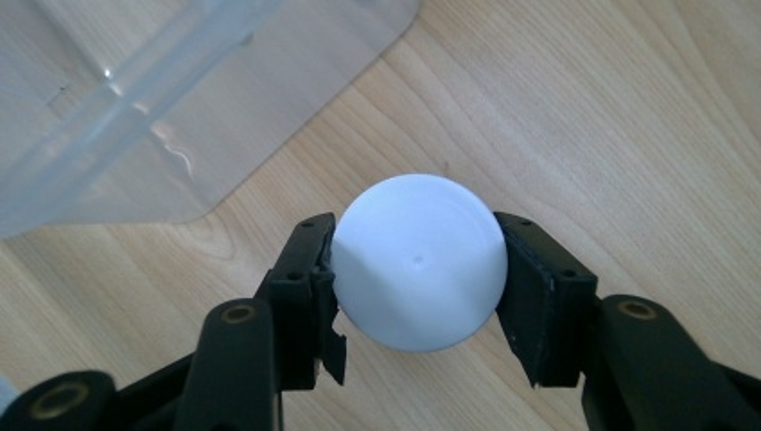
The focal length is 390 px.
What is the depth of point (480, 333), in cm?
17.8
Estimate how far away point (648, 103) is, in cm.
18.2
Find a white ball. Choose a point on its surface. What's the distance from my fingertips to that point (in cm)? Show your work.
Where the fingertips would meet: pixel (410, 238), depth ~ 11.2 cm
White ball: pixel (419, 261), depth ~ 8.7 cm
Ahead = object depth - fingertip depth = 8.7 - 11.2 = -2.5 cm
Right of the fingertips ~ 0.0 cm
Down from the fingertips ~ 0.4 cm
Total distance = sqrt(ahead**2 + right**2 + down**2) = sqrt((-2.5)**2 + 0.0**2 + 0.4**2) = 2.5 cm
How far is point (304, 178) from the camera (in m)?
0.183
